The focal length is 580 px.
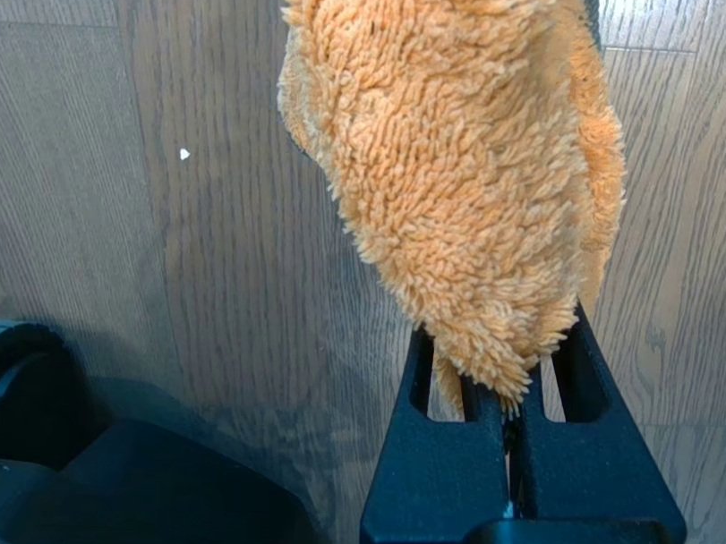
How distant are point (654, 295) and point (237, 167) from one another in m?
0.32

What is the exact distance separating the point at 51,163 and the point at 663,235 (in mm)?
443

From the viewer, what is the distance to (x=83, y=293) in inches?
19.17

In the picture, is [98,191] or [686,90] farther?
[98,191]

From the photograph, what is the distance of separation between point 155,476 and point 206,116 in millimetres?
277

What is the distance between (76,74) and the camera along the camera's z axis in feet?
1.33

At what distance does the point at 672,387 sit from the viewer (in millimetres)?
449

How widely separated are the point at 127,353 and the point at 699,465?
504mm

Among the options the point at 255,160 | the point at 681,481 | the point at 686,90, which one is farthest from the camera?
the point at 681,481

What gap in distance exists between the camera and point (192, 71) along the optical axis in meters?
0.39

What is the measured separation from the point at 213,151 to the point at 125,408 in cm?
25.6

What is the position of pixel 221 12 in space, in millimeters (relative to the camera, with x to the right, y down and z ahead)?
(-88, -163, 373)

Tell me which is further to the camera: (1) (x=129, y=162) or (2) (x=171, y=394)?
(2) (x=171, y=394)

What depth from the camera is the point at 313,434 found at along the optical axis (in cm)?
52.1

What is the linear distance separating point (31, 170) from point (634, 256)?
44.1 centimetres

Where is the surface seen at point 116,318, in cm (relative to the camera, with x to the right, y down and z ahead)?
(-19.5, 3.7, 49.4)

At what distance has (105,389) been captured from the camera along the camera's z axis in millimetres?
530

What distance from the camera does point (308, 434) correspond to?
1.711 ft

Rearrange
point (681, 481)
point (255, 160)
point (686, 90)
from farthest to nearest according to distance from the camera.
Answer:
point (681, 481) > point (255, 160) > point (686, 90)

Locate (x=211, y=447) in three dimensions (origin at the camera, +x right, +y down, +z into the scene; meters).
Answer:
(-0.134, 0.158, 0.544)

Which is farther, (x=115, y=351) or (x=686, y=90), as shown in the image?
(x=115, y=351)

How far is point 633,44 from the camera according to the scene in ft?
1.12

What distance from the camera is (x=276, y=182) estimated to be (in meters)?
0.42
